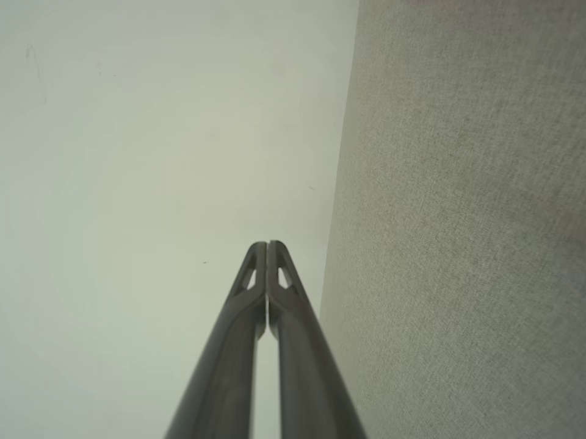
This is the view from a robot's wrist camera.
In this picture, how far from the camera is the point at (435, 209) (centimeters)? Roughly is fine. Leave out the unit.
22
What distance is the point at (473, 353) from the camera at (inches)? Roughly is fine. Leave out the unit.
7
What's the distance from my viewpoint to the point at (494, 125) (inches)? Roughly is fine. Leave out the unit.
7
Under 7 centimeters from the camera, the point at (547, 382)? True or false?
False
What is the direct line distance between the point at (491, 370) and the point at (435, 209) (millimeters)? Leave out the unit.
107
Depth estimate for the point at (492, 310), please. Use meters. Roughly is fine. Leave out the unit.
0.17
